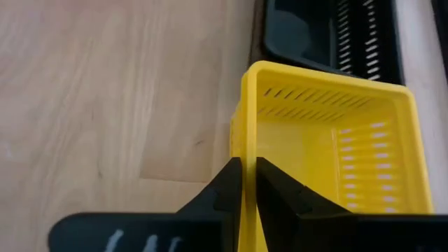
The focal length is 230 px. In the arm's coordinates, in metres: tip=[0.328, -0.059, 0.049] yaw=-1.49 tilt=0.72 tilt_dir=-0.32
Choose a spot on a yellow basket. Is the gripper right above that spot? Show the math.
Yellow basket: pixel (329, 123)
Going straight down, the gripper lands at: (215, 175)
Offset right in the image ~ 0.087 m
Offset up in the image ~ 0.040 m
Image right, in the arm's axes = (cos(yaw), sin(yaw)) = (cos(-1.49), sin(-1.49)) = (0.081, -0.997)
Image up, in the arm's axes = (-sin(yaw), cos(yaw)) = (0.997, 0.081)
Move = offset right * image right + offset up * image up = 0.087 * (0.081, -0.997) + 0.040 * (0.997, 0.081) = (0.047, -0.083) m
New position = tip + move = (0.328, -0.059) + (0.047, -0.083) = (0.375, -0.142) m
Length of the move = sqrt(0.047**2 + (-0.083)**2) = 0.095 m
Lined up (within 0.02 m)? 0.095 >= 0.02, so no
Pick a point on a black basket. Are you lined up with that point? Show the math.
Black basket: pixel (332, 36)
Going straight down, the gripper lands at: (215, 175)
Offset right in the image ~ 0.118 m
Offset up in the image ~ 0.140 m
Image right, in the arm's axes = (cos(yaw), sin(yaw)) = (cos(-1.49), sin(-1.49)) = (0.081, -0.997)
Image up, in the arm's axes = (-sin(yaw), cos(yaw)) = (0.997, 0.081)
Move = offset right * image right + offset up * image up = 0.118 * (0.081, -0.997) + 0.140 * (0.997, 0.081) = (0.149, -0.106) m
New position = tip + move = (0.328, -0.059) + (0.149, -0.106) = (0.477, -0.165) m
Length of the move = sqrt(0.149**2 + (-0.106)**2) = 0.183 m
Lined up (within 0.02 m)? 0.183 >= 0.02, so no
